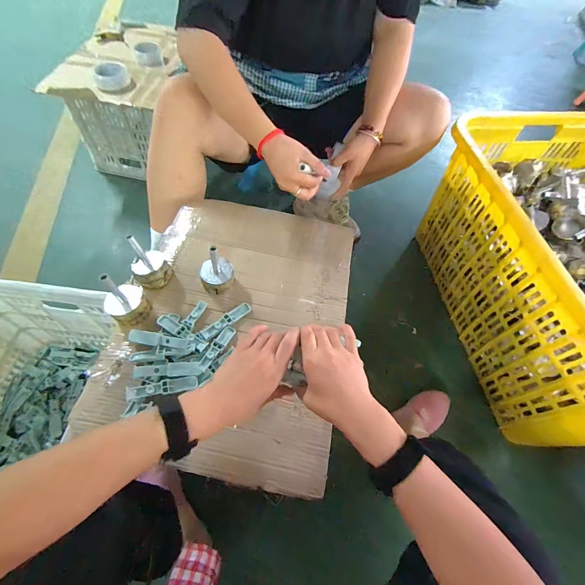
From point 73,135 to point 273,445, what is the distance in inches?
57.94

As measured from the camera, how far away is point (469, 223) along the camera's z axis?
81.2 cm

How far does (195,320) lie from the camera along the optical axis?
0.56 meters

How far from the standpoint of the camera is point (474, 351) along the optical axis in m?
0.86

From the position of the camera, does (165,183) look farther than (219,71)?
Yes

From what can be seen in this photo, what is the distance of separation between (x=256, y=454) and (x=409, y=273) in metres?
0.77

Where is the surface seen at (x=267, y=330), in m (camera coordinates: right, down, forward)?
(-0.035, 0.053, 0.433)

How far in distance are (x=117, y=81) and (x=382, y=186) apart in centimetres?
96.5

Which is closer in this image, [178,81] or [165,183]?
[178,81]

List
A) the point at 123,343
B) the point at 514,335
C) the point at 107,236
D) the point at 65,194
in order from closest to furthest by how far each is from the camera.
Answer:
the point at 123,343 < the point at 514,335 < the point at 107,236 < the point at 65,194

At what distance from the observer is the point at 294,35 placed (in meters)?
0.72

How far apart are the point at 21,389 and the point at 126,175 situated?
0.81 meters

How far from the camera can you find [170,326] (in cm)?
53.7

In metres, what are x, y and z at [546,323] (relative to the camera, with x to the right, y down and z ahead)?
(0.512, 0.063, 0.624)

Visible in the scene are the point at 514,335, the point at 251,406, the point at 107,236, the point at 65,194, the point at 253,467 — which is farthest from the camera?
the point at 65,194

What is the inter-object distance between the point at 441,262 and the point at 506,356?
0.34 m

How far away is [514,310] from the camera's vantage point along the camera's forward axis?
70.2cm

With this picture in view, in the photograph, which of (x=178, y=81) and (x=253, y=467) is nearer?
(x=253, y=467)

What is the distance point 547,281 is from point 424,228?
20.40 inches

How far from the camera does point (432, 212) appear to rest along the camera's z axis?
1002 mm

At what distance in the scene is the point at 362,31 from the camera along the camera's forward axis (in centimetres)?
71.8

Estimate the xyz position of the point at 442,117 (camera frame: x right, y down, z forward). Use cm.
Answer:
(36.7, -43.0, 75.9)

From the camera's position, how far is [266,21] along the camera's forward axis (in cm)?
68.0
